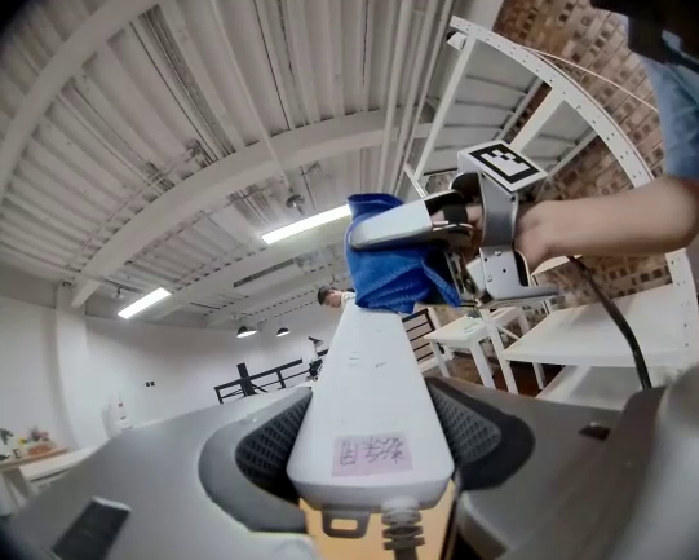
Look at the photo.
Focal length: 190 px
How much distance separates the camera from pixel 339,383?
a. 395 millimeters
b. 91 millimeters
c. 189 millimeters
b
How much distance separates the camera from pixel 246,280?
a. 5234 millimeters
b. 2165 millimeters
c. 8138 millimeters
d. 3366 millimeters
d
How much distance separates the camera from pixel 498,211?
a. 115 millimeters
b. 217 millimeters
c. 61 millimeters
a
How much distance separates the camera from pixel 445,272?
a. 1071 millimeters
b. 308 millimeters
c. 165 millimeters
d. 575 millimeters
c
How much distance separates the camera from pixel 482,260?
a. 243 millimeters
b. 68 millimeters
c. 128 millimeters
c
How much distance separates the camera from pixel 292,250?
a. 4522 millimeters
b. 3130 millimeters
c. 2166 millimeters
b
Find the depth of pixel 234,236.
a. 2564 millimeters
b. 5160 millimeters
c. 10383 millimeters
a
